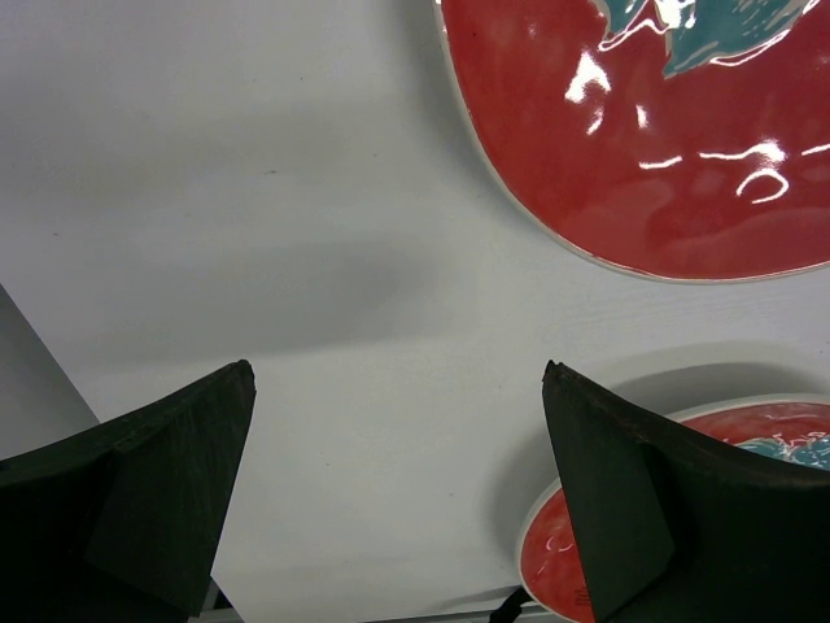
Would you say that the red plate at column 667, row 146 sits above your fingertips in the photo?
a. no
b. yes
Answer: b.
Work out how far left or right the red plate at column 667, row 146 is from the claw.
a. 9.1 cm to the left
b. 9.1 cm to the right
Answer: b.
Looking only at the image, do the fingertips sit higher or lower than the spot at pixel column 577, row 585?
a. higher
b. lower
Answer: a.
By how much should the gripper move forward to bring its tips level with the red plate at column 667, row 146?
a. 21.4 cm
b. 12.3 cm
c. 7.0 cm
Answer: c.
